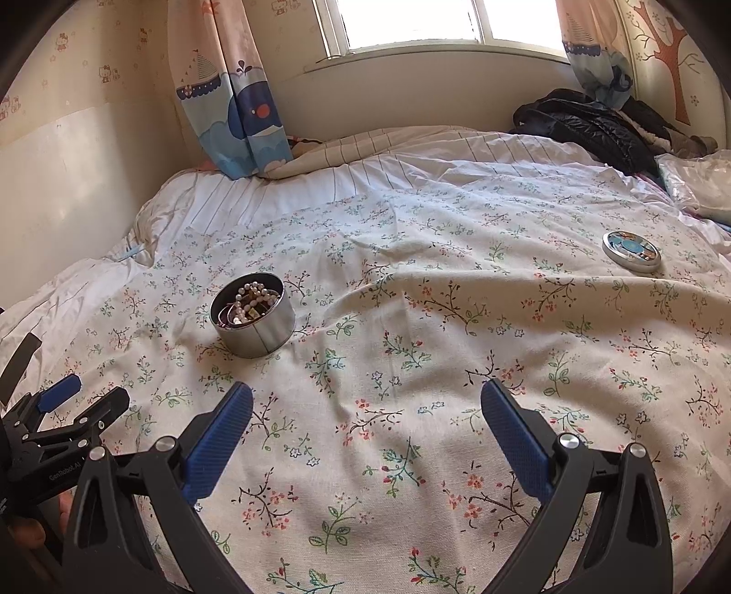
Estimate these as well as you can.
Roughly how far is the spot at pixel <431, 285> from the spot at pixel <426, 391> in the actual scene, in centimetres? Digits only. 10.8
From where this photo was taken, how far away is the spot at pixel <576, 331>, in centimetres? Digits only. 21.1
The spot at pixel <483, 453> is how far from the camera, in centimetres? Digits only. 14.9
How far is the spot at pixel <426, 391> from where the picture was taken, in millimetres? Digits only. 220
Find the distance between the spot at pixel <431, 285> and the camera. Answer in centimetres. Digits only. 27.5
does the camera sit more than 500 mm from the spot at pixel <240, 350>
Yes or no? No.
